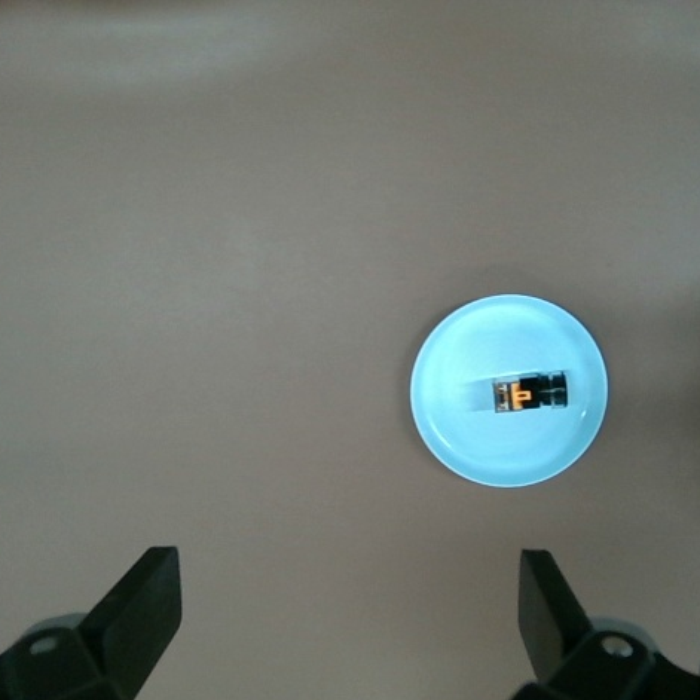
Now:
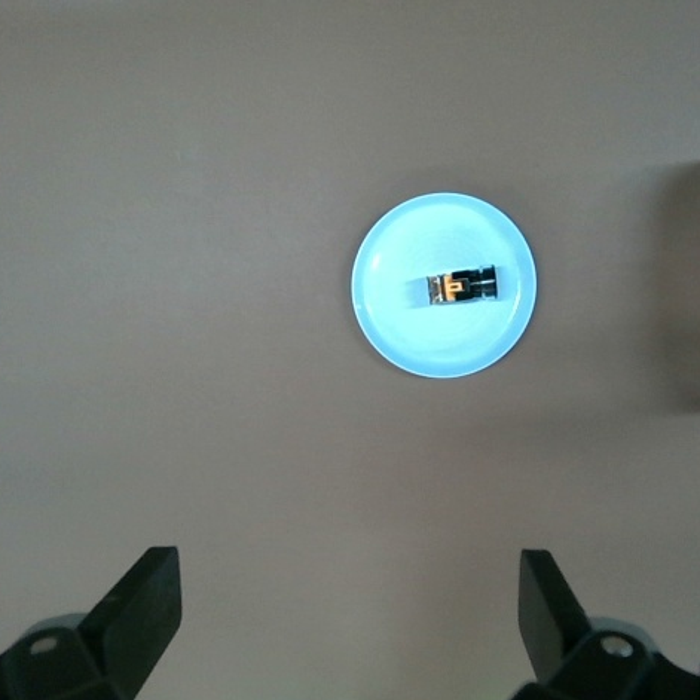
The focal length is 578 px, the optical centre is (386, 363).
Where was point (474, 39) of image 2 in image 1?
[545, 133]
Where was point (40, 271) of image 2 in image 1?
[78, 362]
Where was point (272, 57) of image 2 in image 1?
[331, 146]
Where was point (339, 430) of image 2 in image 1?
[391, 535]
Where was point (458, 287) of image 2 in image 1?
[526, 396]
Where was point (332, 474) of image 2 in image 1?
[382, 581]
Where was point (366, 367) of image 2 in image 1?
[421, 471]
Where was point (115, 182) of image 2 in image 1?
[160, 271]
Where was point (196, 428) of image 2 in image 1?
[239, 530]
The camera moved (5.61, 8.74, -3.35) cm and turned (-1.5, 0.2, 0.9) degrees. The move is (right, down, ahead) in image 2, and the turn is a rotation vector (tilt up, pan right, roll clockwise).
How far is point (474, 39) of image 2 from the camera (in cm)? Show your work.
In image 1: (545, 133)
Lens distortion: small
Without the rotation = (545, 133) rotated by (1.5, -0.2, -0.9) degrees = (541, 113)
Disparity in y = 113 - 39 = 74 px
Pixels from centre = 113 - 363 = -250 px
Depth = (focal length * move down - pixels from centre * move ahead) / disparity = (578 * 8.74 - (-250) * (-3.35)) / 74 = (5051.72 - 837.5) / 74 = 4214.22 / 74 = 56.9 cm
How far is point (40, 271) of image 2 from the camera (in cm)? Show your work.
In image 1: (78, 362)
Lens distortion: small
Without the rotation = (78, 362) rotated by (1.5, -0.2, -0.9) degrees = (75, 352)
Disparity in y = 352 - 271 = 81 px
Pixels from centre = 352 - 363 = -11 px
Depth = (focal length * move down - pixels from centre * move ahead) / disparity = (578 * 8.74 - (-11) * (-3.35)) / 81 = (5051.72 - 36.85) / 81 = 5014.87 / 81 = 61.9 cm
